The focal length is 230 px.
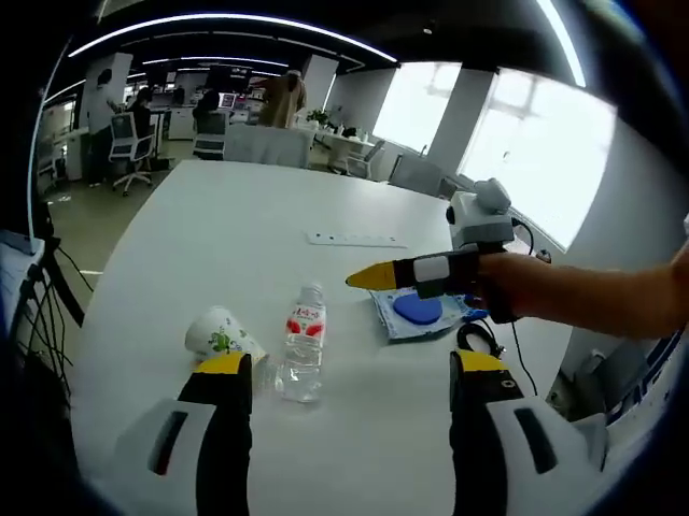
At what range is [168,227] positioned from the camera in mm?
380

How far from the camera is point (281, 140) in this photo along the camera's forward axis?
994 mm

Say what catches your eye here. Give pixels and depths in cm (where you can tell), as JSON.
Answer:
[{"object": "white paper cup", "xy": [222, 332], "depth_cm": 20.2}, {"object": "clear water bottle", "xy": [304, 344]}, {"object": "white table", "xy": [215, 226], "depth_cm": 44.2}, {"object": "blue packet", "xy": [418, 312], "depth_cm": 40.0}, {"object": "white power strip", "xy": [355, 239], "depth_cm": 58.9}, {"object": "black cable", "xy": [480, 339]}]

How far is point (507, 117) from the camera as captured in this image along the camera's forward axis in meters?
1.86

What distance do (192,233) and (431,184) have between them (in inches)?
86.25

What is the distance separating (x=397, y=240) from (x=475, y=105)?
9.446 feet

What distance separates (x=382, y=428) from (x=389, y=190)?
1.08 m

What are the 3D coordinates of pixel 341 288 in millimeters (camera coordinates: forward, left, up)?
(416, 17, -61)

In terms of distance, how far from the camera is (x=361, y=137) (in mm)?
3508

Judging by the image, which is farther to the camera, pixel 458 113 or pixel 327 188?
pixel 458 113

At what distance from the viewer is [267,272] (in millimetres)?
386

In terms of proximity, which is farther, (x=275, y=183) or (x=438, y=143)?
(x=438, y=143)

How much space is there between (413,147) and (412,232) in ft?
10.46

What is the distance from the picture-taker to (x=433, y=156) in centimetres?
293.5

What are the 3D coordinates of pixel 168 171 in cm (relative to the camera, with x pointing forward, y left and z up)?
(225.3, 257.3, 119.1)

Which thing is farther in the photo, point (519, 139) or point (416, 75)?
point (416, 75)

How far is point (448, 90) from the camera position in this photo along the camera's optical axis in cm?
256.3

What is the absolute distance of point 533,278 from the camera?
170 millimetres
